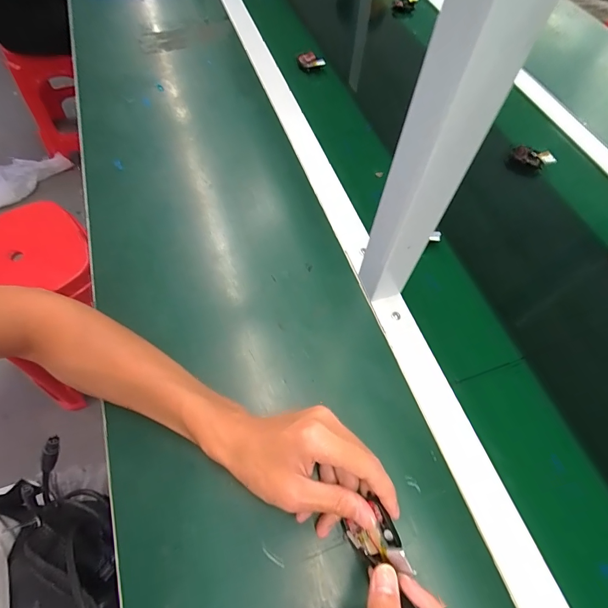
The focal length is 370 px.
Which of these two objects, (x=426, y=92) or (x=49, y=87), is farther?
(x=49, y=87)

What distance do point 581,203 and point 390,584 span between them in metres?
0.616

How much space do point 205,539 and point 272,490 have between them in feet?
0.309

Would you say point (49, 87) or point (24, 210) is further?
point (49, 87)

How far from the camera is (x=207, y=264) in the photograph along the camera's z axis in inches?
17.51

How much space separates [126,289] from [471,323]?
478mm

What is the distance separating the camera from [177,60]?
62.1 cm

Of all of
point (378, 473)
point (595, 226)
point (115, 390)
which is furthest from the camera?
point (595, 226)

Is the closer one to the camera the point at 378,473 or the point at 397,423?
the point at 378,473

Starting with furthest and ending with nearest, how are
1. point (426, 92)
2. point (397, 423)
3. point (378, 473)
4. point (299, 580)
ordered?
point (397, 423) → point (299, 580) → point (378, 473) → point (426, 92)

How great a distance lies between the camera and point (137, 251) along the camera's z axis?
44.6 cm

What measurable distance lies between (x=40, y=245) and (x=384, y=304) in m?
0.754

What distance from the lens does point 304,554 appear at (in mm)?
314

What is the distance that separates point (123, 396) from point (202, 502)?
0.389ft

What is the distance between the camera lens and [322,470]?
312mm

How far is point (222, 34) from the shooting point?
0.704m

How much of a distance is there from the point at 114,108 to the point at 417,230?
53.2 cm

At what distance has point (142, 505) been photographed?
1.080 ft

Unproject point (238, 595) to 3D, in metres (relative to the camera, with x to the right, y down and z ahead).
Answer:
(-0.052, 0.234, 0.299)

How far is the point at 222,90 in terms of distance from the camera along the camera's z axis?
1.989 ft

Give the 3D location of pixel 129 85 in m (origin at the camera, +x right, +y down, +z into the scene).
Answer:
(-0.271, -0.339, 0.566)

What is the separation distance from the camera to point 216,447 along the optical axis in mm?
304

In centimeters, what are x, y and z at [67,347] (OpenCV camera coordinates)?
(-21.5, 4.0, 33.6)
